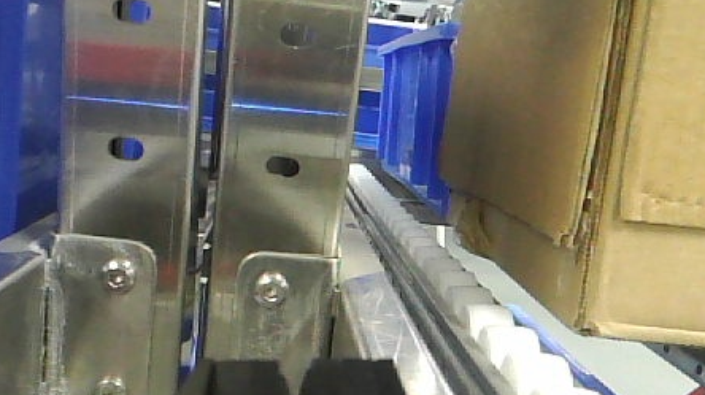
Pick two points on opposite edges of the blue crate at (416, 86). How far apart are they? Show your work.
Actual size ≈ 15.0 cm
Edges: (411, 184), (419, 32)
Apparent size = √((419 − 411)² + (184 − 32)²) = 152 px
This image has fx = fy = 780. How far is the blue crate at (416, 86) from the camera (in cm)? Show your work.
Distance = focal length × actual size / apparent size = 780 × 15.0 / 152 = 77.0 cm
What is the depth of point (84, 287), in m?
0.286
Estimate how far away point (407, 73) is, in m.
0.877
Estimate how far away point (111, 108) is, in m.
0.265
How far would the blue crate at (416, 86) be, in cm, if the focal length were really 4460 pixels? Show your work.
Distance = focal length × actual size / apparent size = 4460 × 15.0 / 152 = 440.1 cm
